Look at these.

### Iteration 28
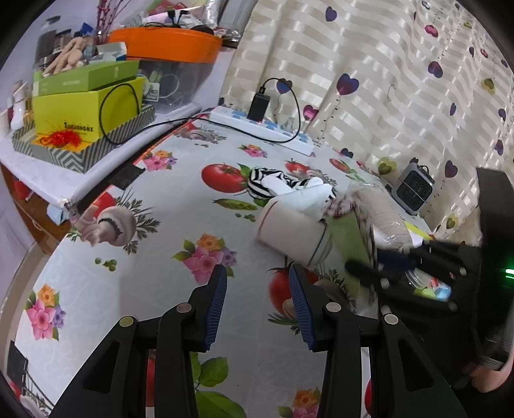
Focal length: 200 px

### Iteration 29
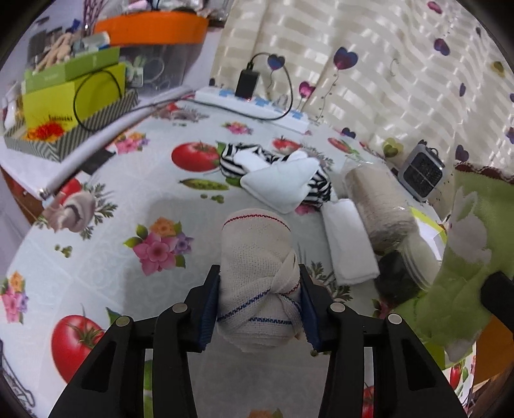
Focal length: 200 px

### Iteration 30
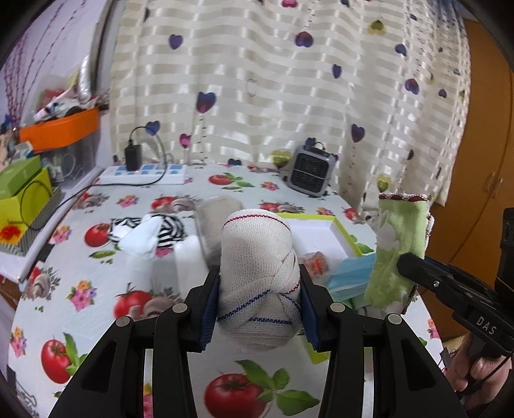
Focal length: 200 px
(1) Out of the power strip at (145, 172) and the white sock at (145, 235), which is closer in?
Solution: The white sock
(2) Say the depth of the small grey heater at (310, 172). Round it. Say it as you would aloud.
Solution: Fifty-two centimetres
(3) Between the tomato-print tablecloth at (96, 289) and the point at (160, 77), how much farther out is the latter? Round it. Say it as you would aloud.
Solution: Nineteen centimetres
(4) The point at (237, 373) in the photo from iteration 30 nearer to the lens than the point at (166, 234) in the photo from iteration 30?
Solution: Yes
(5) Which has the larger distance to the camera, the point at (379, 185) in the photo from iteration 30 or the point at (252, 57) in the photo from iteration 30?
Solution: The point at (379, 185) in the photo from iteration 30
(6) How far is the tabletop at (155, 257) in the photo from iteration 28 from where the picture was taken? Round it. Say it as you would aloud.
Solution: Sixteen centimetres
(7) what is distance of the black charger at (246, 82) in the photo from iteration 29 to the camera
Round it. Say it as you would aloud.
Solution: Thirty-five centimetres
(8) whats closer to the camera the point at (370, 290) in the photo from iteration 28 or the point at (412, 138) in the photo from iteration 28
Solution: The point at (370, 290) in the photo from iteration 28
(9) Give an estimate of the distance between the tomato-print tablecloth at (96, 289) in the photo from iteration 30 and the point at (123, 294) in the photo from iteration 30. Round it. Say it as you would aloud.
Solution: Five centimetres
